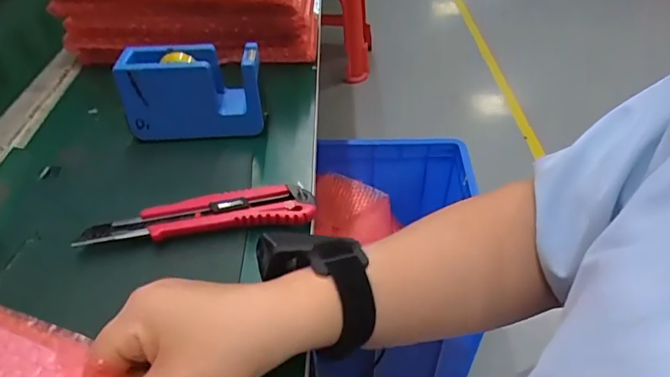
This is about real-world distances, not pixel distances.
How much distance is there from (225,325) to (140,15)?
44.0cm

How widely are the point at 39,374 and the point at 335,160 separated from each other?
0.87m

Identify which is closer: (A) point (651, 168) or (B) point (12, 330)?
(A) point (651, 168)

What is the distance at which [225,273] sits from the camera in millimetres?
382

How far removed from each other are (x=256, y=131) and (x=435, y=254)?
0.771 ft

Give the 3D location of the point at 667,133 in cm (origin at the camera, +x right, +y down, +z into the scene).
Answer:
(15.8, -2.6, 22.4)

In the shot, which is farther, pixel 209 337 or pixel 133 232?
pixel 133 232

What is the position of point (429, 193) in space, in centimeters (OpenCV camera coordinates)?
(23.1, 1.3, 116.1)

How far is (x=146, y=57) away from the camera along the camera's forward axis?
1.442 feet

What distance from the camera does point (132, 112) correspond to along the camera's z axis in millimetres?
449

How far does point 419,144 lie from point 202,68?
724 mm

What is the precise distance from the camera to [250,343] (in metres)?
0.24

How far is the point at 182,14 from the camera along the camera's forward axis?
0.54 meters

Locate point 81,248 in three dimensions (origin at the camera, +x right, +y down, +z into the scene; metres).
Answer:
(-0.193, 0.045, 0.360)

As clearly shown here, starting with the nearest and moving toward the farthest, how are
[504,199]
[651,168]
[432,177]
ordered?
1. [651,168]
2. [504,199]
3. [432,177]

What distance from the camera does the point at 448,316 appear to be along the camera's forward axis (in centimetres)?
31.1

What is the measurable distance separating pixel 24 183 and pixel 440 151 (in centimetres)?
85.0

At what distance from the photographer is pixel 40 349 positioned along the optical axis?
11.27 inches

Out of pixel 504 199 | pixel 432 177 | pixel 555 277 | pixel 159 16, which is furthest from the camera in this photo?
pixel 432 177

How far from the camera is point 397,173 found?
1.13 meters

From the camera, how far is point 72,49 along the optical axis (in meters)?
0.57

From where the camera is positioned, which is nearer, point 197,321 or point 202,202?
point 197,321

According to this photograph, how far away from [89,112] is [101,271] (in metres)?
0.23
